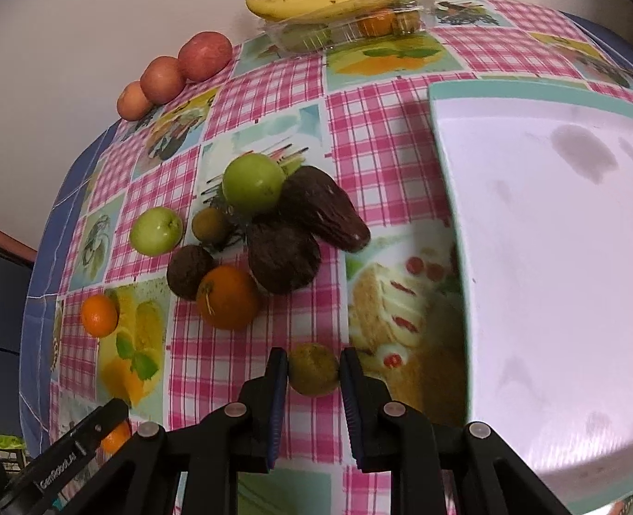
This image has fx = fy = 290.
measured distance the point at column 349, row 367 to the point at column 137, row 225 (mm):
187
dist the point at column 307, row 413 to the point at column 306, row 139 (mm):
180
sensor-to-point at column 520, row 285 distance (mm):
112
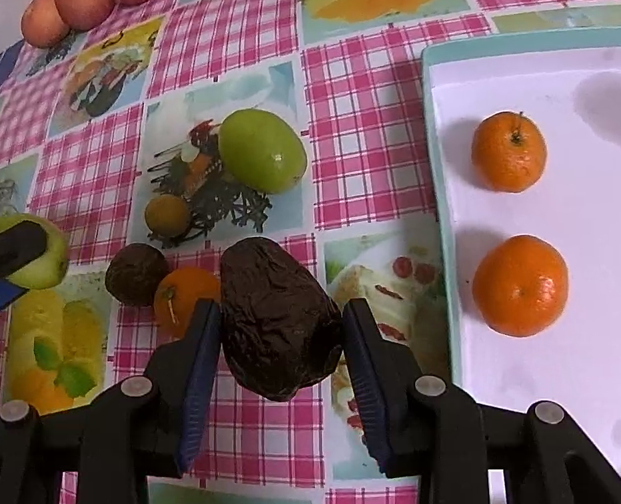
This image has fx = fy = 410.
measured distance the point at column 44, row 60 to the point at column 443, row 116 (mm):
453
dist the point at column 16, row 218 to the point at column 113, row 162 (mm):
128
sensor-to-point at column 385, row 400 distance (mm):
78
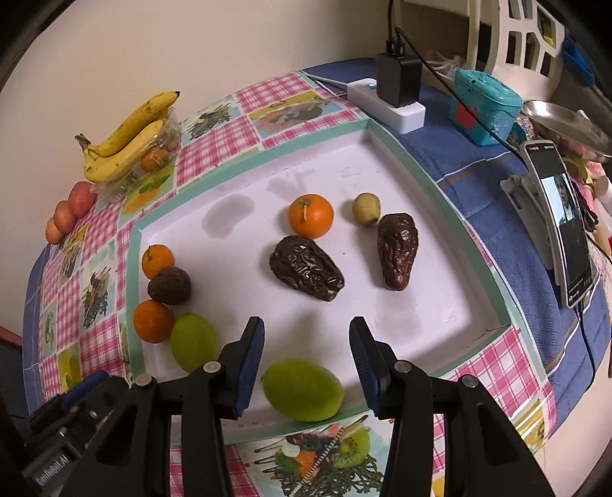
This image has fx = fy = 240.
measured distance the point at column 456, row 340 to the point at column 442, row 431 (mm):
70
dist the point at column 353, row 75 to the point at column 376, row 346 (mm):
455
sensor-to-point at column 353, row 75 distance (mm):
326
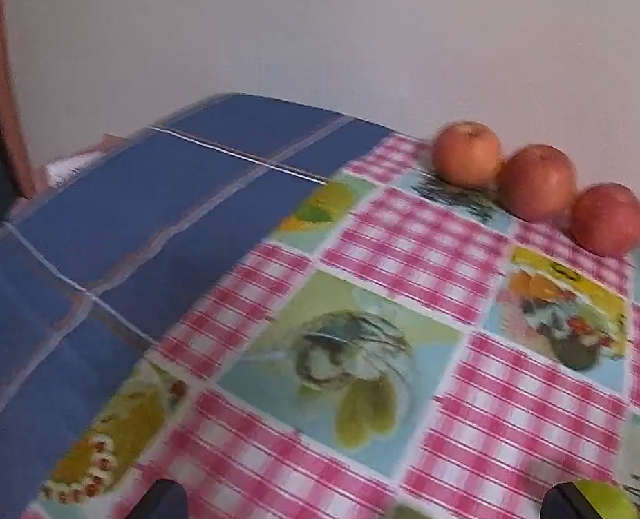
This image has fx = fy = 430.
measured distance the point at column 347, row 412 to the point at column 78, row 419 (mm):
164
dist the point at column 531, row 444 to the point at column 104, row 218 (mm):
390
sensor-to-point at column 445, row 455 distance (mm):
203
